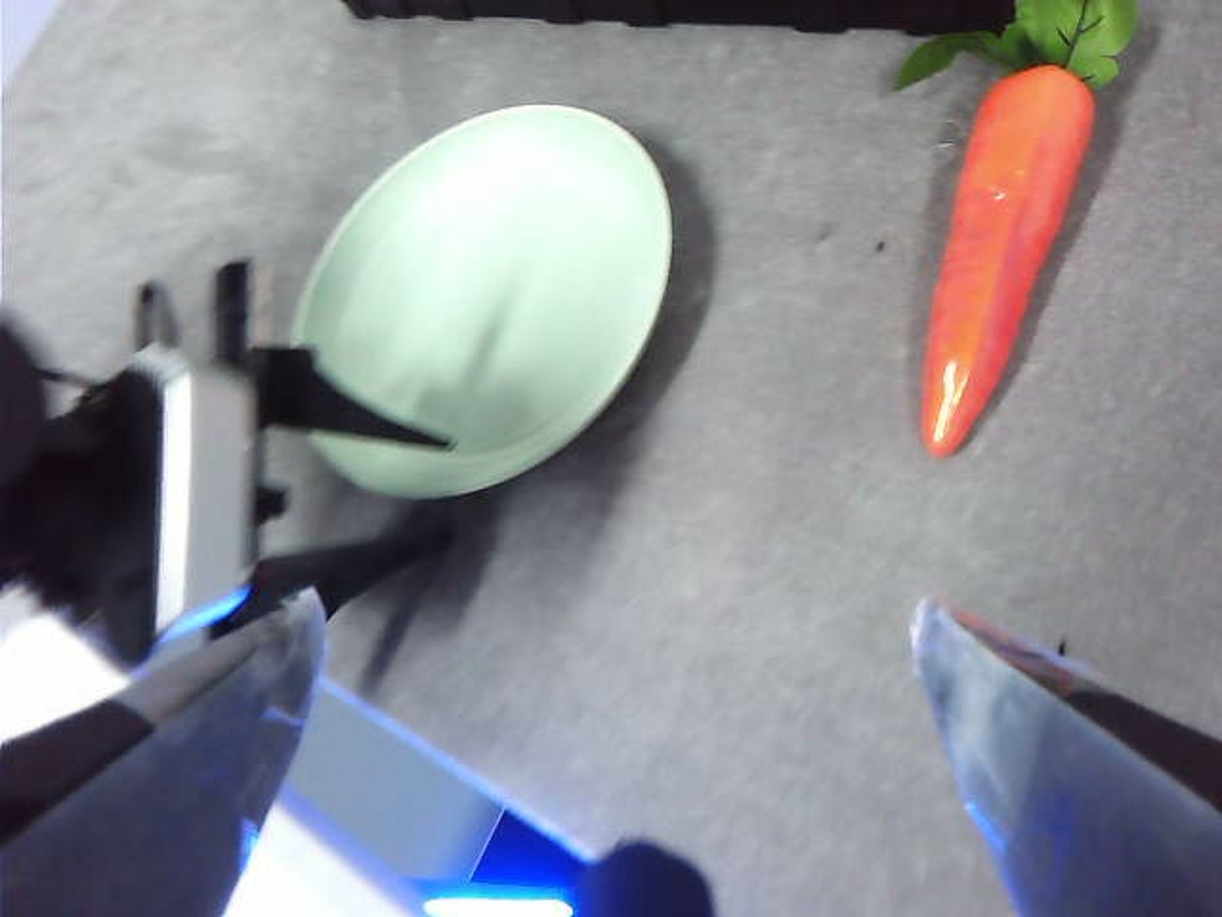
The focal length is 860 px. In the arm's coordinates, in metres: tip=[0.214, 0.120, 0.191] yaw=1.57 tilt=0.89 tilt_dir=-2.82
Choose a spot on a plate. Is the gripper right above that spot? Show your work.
Plate: pixel (499, 266)
Where the gripper would land: (822, 762)
Offset right in the image ≈ -0.134 m
Offset up in the image ≈ 0.236 m
Image right, in the arm's axes = (cos(yaw), sin(yaw)) = (cos(1.57), sin(1.57)) = (0.001, 1.000)
Image up, in the arm's axes = (-sin(yaw), cos(yaw)) = (-1.000, 0.001)
Move = offset right × image right + offset up × image up = -0.134 × (0.001, 1.000) + 0.236 × (-1.000, 0.001) = (-0.236, -0.134) m
Target = tip + move = (0.214, 0.120) + (-0.236, -0.134) = (-0.022, -0.014) m
Distance to move = √((-0.236)² + (-0.134)²) = 0.271 m
Lined up (within 0.02 m)? 0.271 ≥ 0.02, so no
